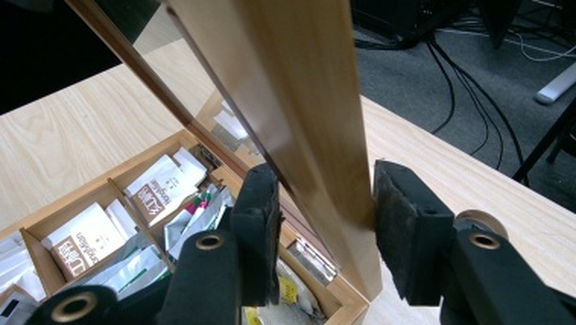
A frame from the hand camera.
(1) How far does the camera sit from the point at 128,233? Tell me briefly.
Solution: The point at 128,233 appears at a camera distance of 279mm.
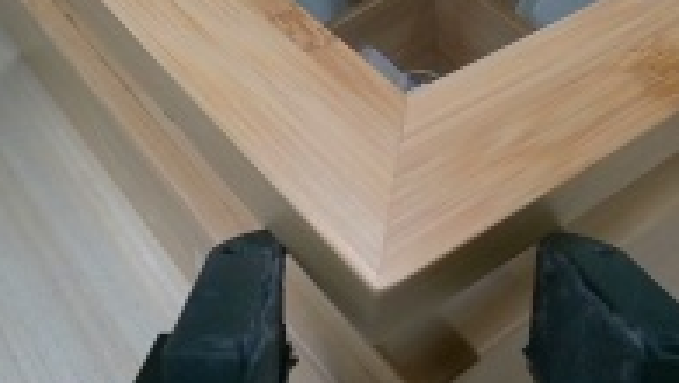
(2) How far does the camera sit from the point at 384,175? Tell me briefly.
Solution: The point at 384,175 appears at a camera distance of 88mm.
